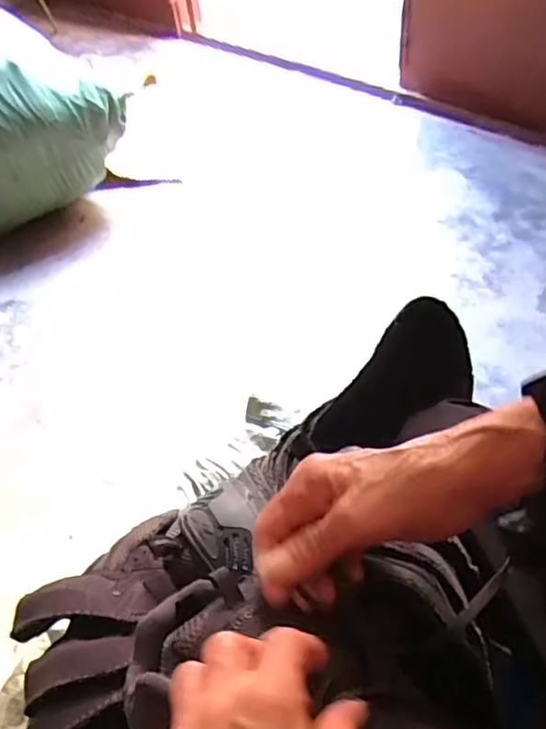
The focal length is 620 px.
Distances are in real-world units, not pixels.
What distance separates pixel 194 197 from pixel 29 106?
0.406 meters

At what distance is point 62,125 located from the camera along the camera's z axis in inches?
55.99

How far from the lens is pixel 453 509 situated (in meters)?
0.303

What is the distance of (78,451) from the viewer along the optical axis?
3.502ft

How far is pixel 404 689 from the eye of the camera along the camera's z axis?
0.949 ft

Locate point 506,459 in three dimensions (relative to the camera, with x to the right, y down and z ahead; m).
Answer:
(0.114, 0.050, 0.297)

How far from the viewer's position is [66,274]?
4.917 ft

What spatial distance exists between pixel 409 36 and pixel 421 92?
24.7 centimetres

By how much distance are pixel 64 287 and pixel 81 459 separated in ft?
1.760

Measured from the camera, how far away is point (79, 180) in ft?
5.019

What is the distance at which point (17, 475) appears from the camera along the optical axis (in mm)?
1046

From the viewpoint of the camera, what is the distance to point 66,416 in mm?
1142

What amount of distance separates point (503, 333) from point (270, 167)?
776mm

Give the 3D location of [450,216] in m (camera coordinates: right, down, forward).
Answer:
(0.388, -0.281, 1.493)

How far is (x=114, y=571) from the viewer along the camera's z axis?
1.634 ft

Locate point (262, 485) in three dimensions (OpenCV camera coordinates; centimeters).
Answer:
(-1.0, 11.1, 52.9)

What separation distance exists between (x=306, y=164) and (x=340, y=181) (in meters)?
0.098
